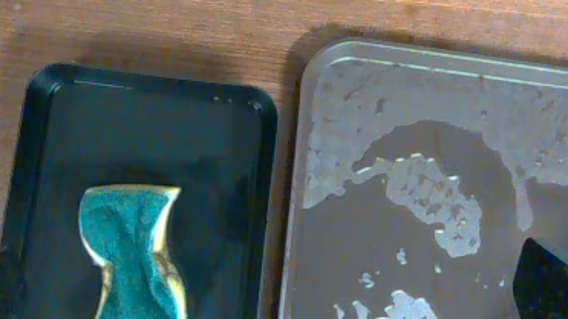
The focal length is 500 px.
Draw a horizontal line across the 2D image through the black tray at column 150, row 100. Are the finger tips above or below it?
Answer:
Below
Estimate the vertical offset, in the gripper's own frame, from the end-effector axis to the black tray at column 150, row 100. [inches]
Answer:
Down by 4.4 in
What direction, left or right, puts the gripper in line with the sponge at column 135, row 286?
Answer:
Left
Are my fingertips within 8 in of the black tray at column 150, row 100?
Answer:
Nope
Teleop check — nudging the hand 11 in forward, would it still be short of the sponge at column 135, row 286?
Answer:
Nope
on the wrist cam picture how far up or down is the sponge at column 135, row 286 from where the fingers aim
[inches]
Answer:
Down by 8.3 in
